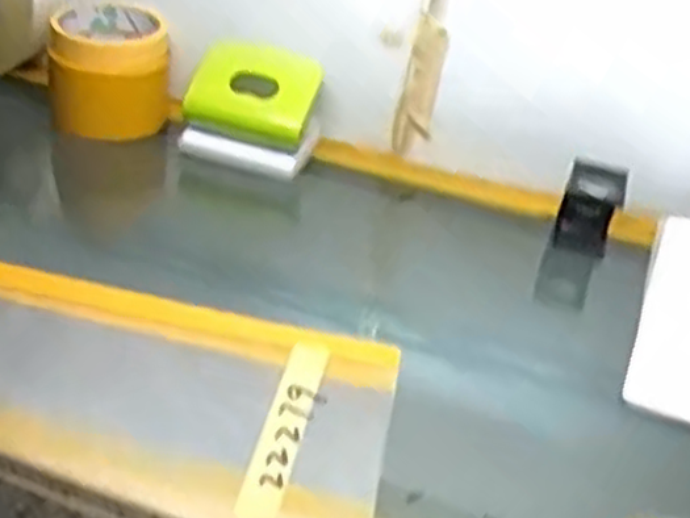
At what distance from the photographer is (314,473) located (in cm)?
46.8

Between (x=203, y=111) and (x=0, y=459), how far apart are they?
0.40 metres

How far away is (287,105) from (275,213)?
0.10 meters

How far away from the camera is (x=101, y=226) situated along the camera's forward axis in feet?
2.83

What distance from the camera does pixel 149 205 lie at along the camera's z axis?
839 mm

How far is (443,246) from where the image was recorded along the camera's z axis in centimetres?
82.9

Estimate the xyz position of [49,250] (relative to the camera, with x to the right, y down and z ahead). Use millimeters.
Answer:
(-289, -9, 896)

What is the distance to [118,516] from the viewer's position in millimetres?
360

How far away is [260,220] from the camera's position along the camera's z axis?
820 mm

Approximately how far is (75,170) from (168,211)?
0.291ft

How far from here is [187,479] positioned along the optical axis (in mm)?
458

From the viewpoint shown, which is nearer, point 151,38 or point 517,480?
point 151,38

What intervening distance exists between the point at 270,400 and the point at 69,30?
43.5cm

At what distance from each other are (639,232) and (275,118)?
29.2 cm

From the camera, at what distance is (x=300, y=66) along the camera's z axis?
29.20 inches

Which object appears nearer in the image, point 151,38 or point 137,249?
point 151,38

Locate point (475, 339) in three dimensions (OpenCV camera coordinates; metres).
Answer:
(0.118, 0.074, 0.866)

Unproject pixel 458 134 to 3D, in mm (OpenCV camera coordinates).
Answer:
(90, -100, 781)

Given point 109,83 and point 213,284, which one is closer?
point 109,83

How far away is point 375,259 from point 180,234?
176 mm

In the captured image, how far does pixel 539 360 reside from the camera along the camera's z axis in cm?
84.7

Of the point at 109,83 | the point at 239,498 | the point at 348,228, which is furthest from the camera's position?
the point at 348,228

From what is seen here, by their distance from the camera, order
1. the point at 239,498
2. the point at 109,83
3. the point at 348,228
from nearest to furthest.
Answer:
the point at 239,498 < the point at 109,83 < the point at 348,228
